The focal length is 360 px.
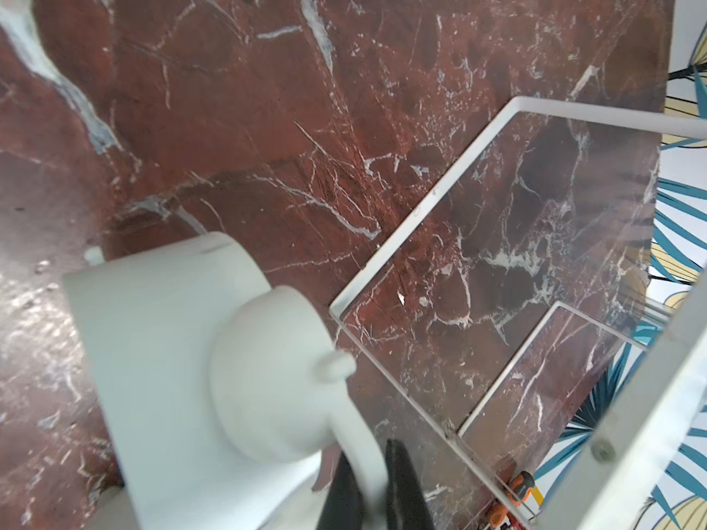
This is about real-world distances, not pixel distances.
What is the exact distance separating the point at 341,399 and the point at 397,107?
0.564 feet

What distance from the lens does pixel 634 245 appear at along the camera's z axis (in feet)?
1.82

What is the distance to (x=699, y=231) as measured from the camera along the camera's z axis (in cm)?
56.2

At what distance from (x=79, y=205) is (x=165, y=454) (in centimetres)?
10.4

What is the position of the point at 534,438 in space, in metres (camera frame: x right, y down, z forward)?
(0.315, 0.281, 0.624)

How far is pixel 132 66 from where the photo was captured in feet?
0.46

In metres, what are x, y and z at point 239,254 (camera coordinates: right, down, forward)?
(-0.037, -0.003, 0.123)

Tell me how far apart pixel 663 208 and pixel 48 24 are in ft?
2.53

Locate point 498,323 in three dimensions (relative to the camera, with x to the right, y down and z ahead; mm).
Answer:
(158, 58, 388)

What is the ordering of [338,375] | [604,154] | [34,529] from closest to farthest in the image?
[338,375], [34,529], [604,154]

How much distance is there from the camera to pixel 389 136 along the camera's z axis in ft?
0.71

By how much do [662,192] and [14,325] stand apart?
0.76 m

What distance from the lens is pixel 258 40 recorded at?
16.0cm

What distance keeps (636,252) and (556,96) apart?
0.42m

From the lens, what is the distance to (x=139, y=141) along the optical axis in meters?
0.15

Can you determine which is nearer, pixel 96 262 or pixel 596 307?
pixel 96 262

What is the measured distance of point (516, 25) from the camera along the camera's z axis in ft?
0.79

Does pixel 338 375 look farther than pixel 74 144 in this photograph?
No

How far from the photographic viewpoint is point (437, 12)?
0.662 feet

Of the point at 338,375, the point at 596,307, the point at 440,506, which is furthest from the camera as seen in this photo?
the point at 596,307

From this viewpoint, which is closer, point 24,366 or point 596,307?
point 24,366

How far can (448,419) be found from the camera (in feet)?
1.33

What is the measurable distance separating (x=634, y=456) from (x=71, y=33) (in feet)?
0.81
